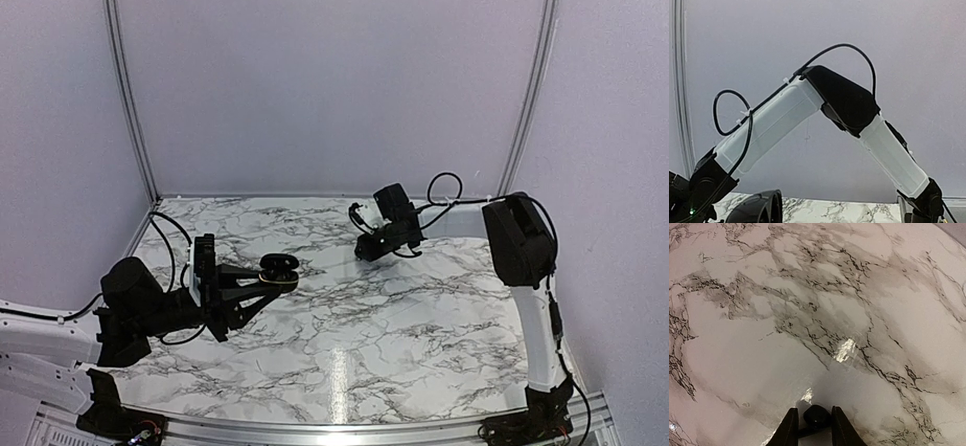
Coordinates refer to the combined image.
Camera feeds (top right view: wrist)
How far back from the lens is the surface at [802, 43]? 765 mm
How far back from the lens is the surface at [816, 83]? 376 mm
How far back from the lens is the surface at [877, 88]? 735 mm
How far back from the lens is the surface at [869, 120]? 396 mm
